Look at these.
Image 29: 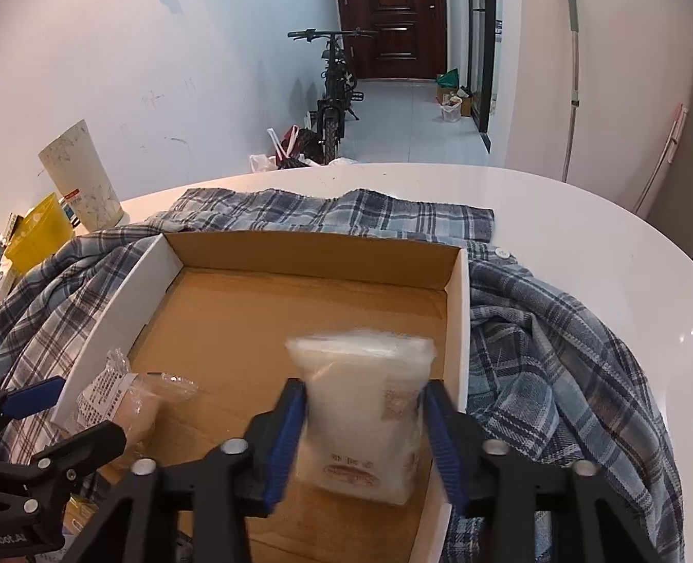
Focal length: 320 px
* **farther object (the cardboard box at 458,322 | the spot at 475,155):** The spot at 475,155
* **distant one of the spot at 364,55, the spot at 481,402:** The spot at 364,55
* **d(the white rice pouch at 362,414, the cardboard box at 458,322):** 7 cm
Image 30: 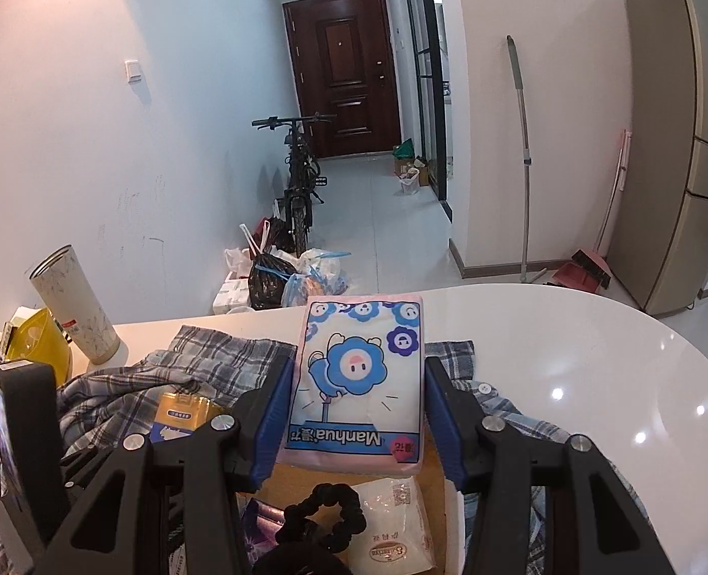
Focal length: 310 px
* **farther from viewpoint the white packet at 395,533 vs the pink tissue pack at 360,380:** The white packet
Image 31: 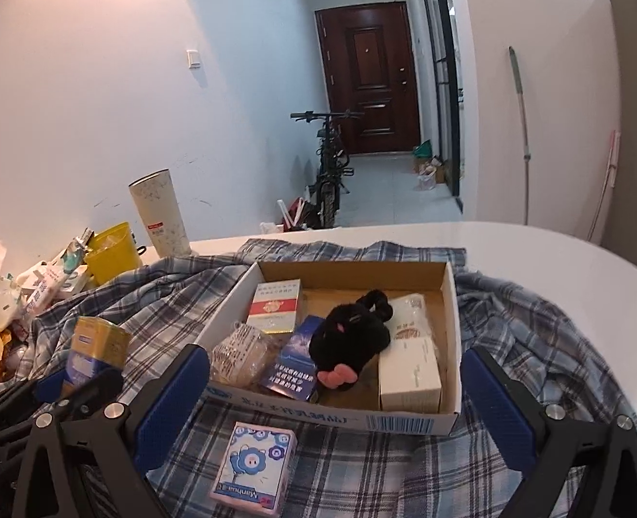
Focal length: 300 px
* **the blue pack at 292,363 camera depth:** 26 cm
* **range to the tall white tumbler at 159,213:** 47 cm
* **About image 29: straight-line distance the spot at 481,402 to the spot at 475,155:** 206 cm
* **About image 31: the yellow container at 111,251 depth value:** 44 cm
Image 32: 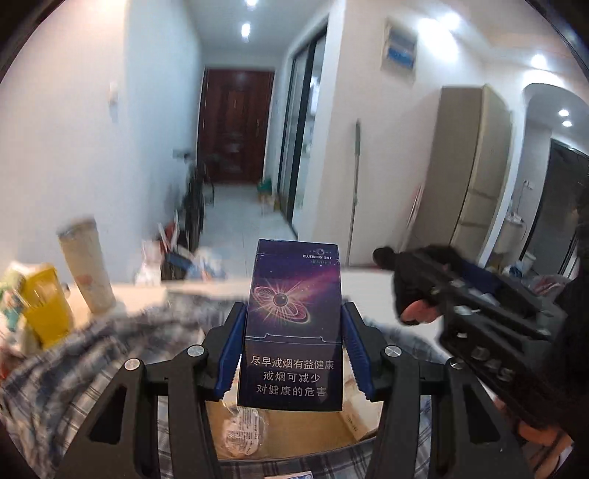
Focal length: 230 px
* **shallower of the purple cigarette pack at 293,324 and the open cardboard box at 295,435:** The purple cigarette pack
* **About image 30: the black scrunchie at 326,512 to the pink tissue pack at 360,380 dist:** 16 cm
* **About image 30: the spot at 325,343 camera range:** 12 cm
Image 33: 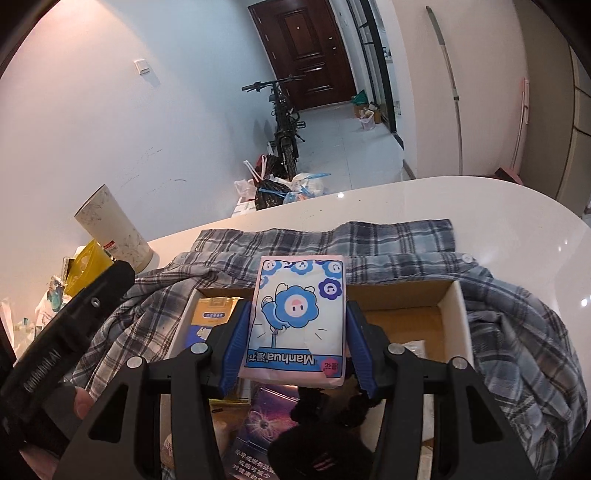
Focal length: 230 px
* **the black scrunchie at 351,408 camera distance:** 11 cm
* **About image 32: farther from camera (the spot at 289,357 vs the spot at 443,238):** The spot at 443,238
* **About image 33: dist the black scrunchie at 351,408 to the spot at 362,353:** 6 cm
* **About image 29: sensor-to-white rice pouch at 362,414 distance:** 11 cm
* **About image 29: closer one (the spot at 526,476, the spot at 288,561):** The spot at 526,476
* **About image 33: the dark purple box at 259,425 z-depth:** 13 cm
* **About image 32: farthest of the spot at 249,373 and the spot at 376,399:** The spot at 249,373
